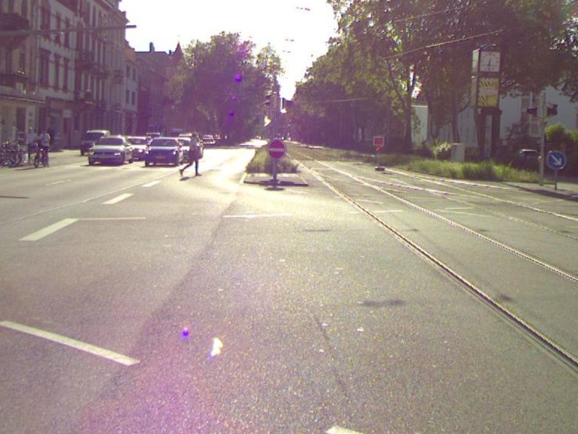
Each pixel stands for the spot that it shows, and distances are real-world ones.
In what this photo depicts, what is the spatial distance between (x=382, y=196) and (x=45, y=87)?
43207mm

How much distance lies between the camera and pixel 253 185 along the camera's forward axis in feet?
69.5

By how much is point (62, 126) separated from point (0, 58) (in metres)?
17.3

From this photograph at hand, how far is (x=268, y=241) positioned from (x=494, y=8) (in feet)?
178

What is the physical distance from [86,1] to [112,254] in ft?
208

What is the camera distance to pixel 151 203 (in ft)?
49.9

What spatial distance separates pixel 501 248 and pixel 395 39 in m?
69.2

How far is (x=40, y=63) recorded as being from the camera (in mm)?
54762

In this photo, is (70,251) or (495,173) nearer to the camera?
(70,251)

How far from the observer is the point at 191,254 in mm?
8907

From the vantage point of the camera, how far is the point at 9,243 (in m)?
9.24

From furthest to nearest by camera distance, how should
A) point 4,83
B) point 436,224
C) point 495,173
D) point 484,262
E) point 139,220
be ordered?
point 4,83, point 495,173, point 436,224, point 139,220, point 484,262

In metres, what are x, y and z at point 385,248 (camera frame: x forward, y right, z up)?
(10.17, 1.27, -0.38)

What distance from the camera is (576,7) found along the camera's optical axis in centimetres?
4422

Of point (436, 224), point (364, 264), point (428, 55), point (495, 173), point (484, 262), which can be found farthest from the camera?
point (428, 55)

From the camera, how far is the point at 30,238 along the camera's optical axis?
9.63m

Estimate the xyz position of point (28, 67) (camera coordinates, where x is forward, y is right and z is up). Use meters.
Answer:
(49.42, -18.14, 9.89)

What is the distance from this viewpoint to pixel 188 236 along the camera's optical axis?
1043cm

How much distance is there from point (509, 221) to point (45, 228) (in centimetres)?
832

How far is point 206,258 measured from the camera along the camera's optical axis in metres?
8.74

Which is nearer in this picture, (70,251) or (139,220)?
(70,251)

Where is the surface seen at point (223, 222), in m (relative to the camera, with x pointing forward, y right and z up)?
(12.26, -1.10, -0.08)

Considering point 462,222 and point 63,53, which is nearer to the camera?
point 462,222
